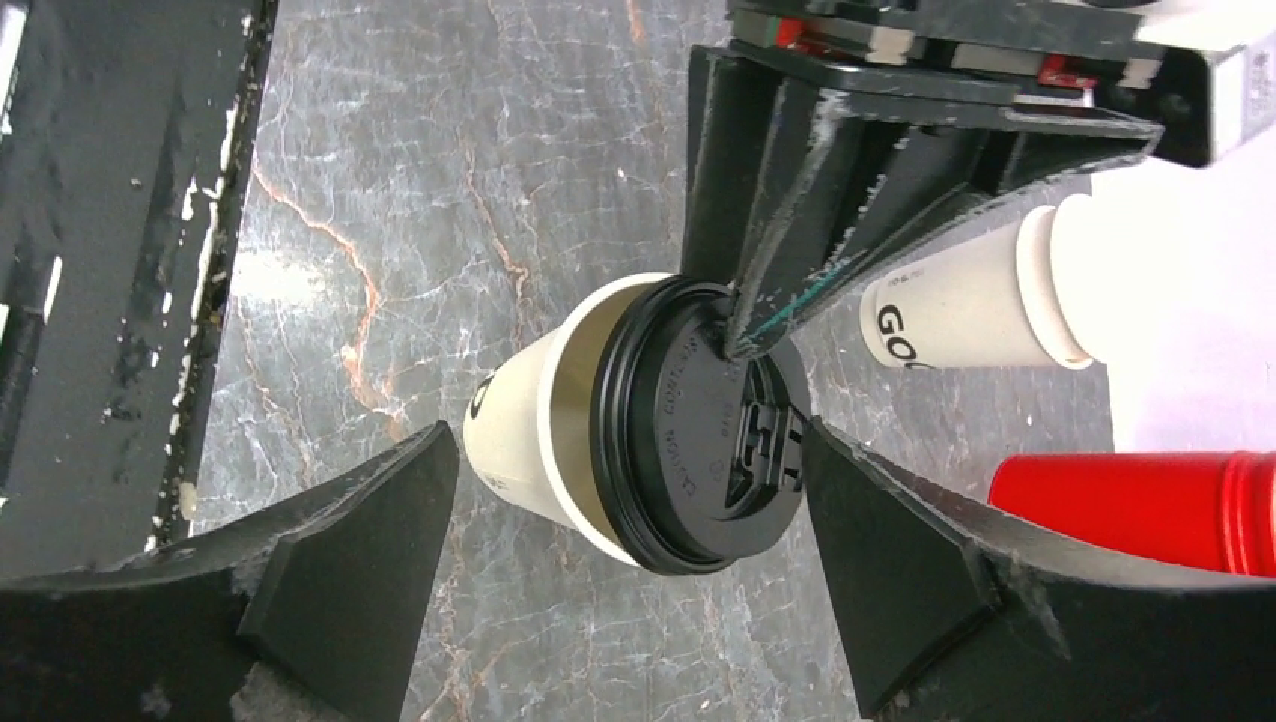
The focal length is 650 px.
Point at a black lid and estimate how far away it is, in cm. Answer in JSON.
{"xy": [697, 424], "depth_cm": 18.9}
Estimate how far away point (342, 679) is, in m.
0.093
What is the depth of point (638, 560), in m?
0.186
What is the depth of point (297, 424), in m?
0.240
